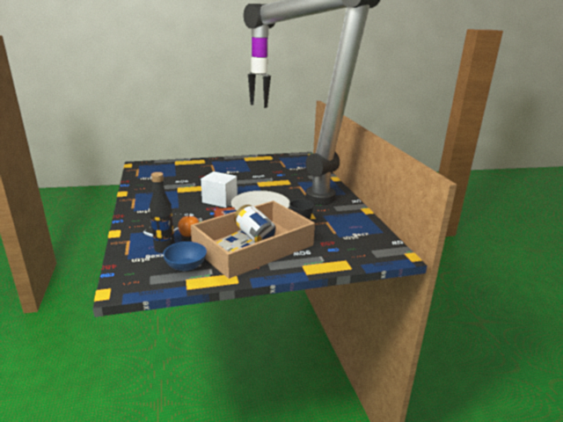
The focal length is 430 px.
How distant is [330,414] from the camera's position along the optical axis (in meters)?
1.752

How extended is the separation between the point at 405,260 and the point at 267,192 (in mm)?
590

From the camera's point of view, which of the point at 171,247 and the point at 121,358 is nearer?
the point at 171,247

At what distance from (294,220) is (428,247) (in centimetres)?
40.2

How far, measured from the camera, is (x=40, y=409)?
173.7cm

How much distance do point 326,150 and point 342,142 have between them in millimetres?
308

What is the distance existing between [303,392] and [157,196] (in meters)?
1.154

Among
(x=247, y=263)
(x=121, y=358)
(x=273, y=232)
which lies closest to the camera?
(x=247, y=263)

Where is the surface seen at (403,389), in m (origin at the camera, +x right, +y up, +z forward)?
(0.408, -0.597, 1.433)

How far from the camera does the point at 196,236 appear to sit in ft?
3.998

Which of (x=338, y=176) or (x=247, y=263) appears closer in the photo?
(x=247, y=263)

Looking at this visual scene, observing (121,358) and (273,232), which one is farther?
(121,358)

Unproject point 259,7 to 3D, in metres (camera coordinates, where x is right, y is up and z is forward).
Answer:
(-0.077, 0.726, 1.524)

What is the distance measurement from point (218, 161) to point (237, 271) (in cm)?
92.9

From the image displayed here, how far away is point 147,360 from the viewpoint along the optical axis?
6.518 feet

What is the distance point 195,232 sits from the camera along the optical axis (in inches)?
47.86

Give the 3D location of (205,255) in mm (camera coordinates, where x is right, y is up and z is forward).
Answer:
(-205, -119, 1149)

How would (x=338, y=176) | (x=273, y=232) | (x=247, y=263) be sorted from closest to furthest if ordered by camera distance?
(x=247, y=263)
(x=273, y=232)
(x=338, y=176)

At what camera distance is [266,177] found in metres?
1.795

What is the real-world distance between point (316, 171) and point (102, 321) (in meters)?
1.457

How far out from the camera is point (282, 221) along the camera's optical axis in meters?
1.377

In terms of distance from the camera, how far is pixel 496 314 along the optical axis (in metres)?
2.363

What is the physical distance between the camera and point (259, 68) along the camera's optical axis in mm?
1624
